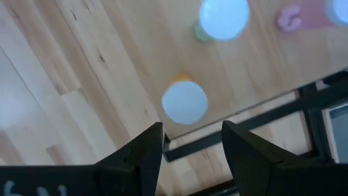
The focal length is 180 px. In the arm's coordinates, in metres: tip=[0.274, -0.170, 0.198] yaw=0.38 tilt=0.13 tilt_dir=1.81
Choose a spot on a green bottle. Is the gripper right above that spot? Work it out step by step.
Green bottle: pixel (222, 20)
Where the gripper would land: (192, 126)
Error right in the image ~ 0.013 m
Error up in the image ~ 0.062 m
Image right, in the arm's axes = (cos(yaw), sin(yaw)) = (cos(0.38), sin(0.38)) = (0.929, 0.371)
Image up, in the arm's axes = (-sin(yaw), cos(yaw)) = (-0.371, 0.929)
Move = error right * image right + error up * image up = 0.013 * (0.929, 0.371) + 0.062 * (-0.371, 0.929) = (-0.011, 0.062) m
New position = tip + move = (0.274, -0.170) + (-0.011, 0.062) = (0.263, -0.108) m
Distance to move = sqrt((-0.011)**2 + 0.062**2) = 0.063 m
Lined up (within 0.02 m)? 0.063 >= 0.02, so no
